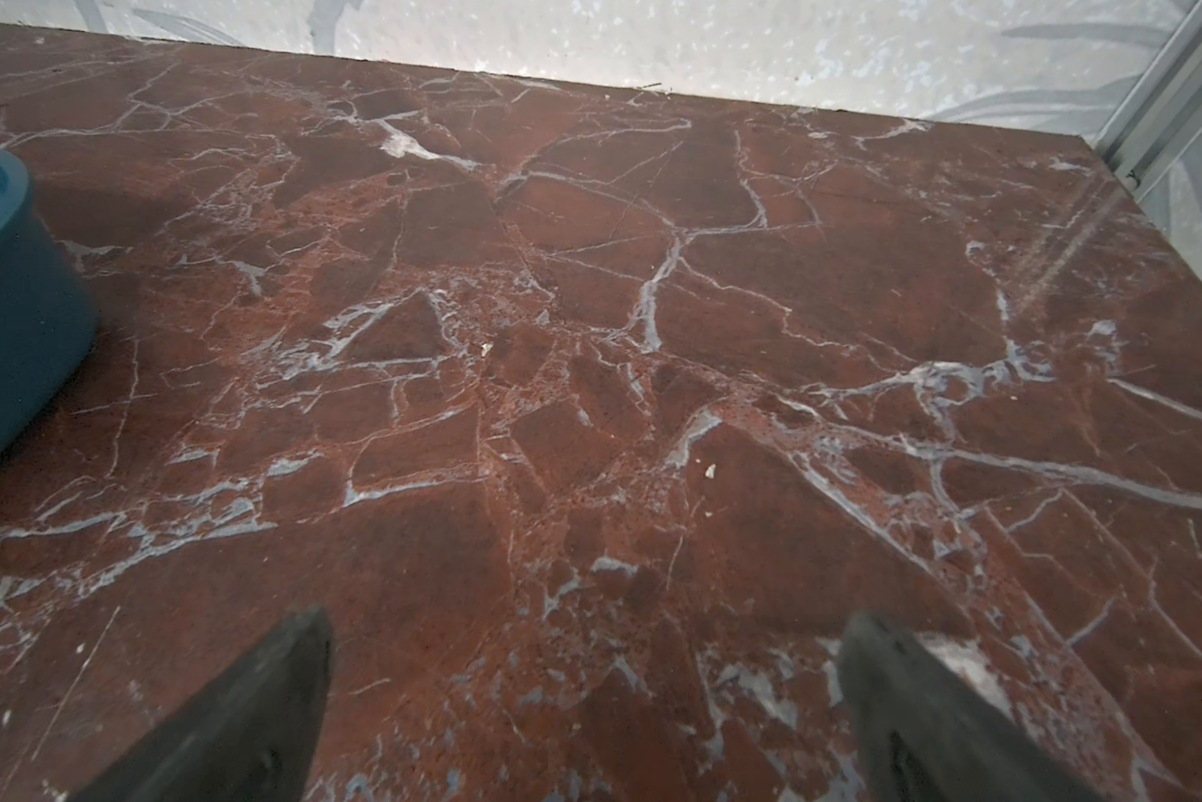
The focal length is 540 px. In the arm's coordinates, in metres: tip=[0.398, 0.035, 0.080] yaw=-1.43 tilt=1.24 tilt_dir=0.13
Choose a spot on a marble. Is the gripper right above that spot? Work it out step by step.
Marble: at (586, 382)
Spot straight below the gripper: (579, 730)
Error right in the picture ~ 0.002 m
Error up in the picture ~ 0.111 m
Picture right, in the arm's axes = (cos(yaw), sin(yaw)) = (cos(-1.43), sin(-1.43)) = (0.140, -0.990)
Picture up, in the arm's axes = (-sin(yaw), cos(yaw)) = (0.990, 0.140)
Move = error right * picture right + error up * picture up = 0.002 * (0.140, -0.990) + 0.111 * (0.990, 0.140) = (0.110, 0.014) m
Goal = tip + move = (0.398, 0.035) + (0.110, 0.014) = (0.508, 0.049) m
Distance to move = sqrt(0.110**2 + 0.014**2) = 0.111 m
Lined up (within 0.02 m)? 0.111 >= 0.02, so no
